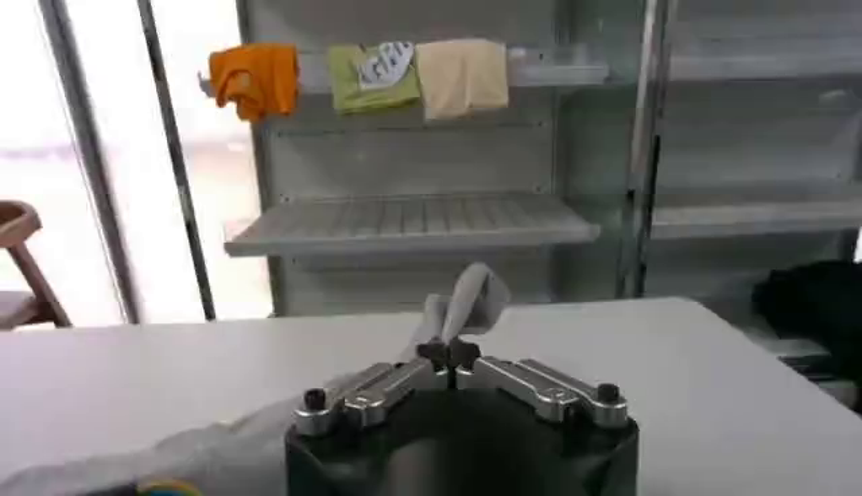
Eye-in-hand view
Q1. What's the distance to the cloth at pixel (252, 69) from the camera position in mm?
A1. 933 mm.

Q2. What's the distance to the fabric at pixel (372, 73) from the camera position in mm?
A2. 954 mm.

Q3. 400 mm wide hole, the fabric at pixel (372, 73) pass or not
A3. Yes.

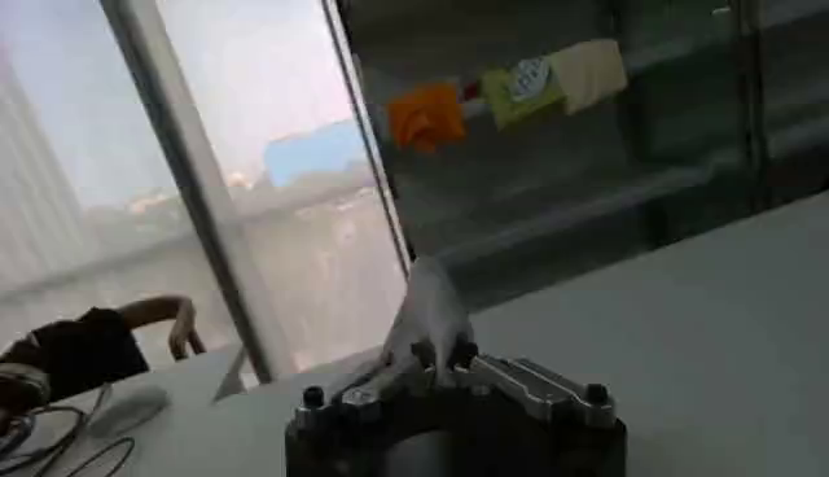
Q4. What's the distance to the cloth at pixel (424, 113) from the camera position in mm?
A4. 1070 mm.

